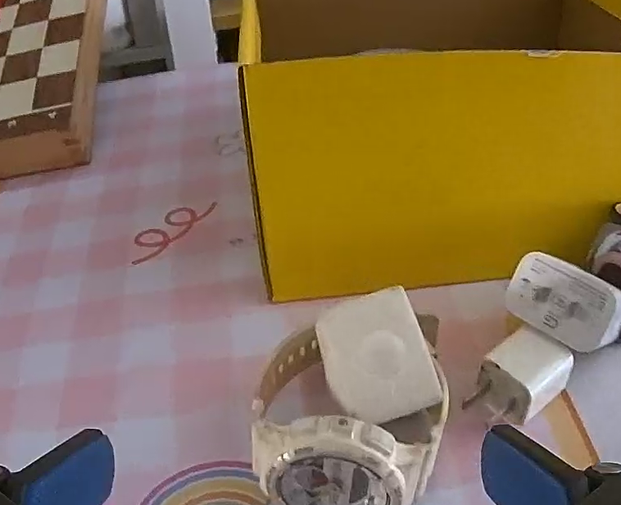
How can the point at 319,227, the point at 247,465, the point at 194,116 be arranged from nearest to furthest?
the point at 247,465 → the point at 319,227 → the point at 194,116

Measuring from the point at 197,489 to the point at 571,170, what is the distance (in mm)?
205

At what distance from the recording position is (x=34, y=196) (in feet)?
1.256

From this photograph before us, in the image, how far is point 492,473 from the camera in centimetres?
12.9

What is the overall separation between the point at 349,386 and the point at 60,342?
0.521 feet

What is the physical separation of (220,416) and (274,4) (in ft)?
0.942

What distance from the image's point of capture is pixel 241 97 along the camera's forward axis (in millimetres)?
222

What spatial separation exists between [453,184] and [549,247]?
0.067 m

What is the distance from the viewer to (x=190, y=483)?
0.705ft

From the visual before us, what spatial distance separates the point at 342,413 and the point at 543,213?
0.141 metres

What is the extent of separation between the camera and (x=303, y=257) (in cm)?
27.2

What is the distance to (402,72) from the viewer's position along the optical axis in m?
0.219

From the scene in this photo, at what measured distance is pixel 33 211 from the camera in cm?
36.9

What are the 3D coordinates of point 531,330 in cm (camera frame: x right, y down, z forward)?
(8.8, 3.0, 23.1)

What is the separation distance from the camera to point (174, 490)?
8.39 inches

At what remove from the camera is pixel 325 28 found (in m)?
0.412

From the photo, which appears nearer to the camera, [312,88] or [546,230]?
[312,88]

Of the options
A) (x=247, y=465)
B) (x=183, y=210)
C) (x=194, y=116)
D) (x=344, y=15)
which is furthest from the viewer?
(x=194, y=116)

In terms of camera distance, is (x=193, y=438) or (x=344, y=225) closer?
(x=193, y=438)

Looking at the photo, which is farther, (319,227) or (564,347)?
(319,227)

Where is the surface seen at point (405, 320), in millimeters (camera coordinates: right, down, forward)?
(30, 22, 195)

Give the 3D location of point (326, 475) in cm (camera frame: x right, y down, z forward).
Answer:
(0.5, 6.8, 18.0)

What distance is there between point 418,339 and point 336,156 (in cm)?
8.5
